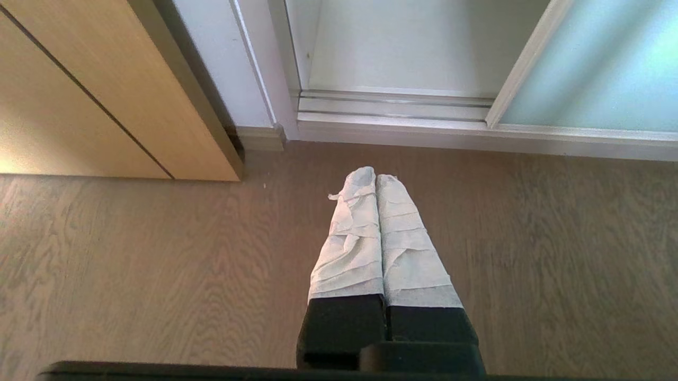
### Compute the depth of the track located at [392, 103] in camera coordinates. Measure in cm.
82.0 cm.

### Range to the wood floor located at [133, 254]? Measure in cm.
75.2 cm.

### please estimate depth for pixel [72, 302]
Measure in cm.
71.4 cm.

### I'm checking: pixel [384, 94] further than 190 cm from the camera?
Nope.

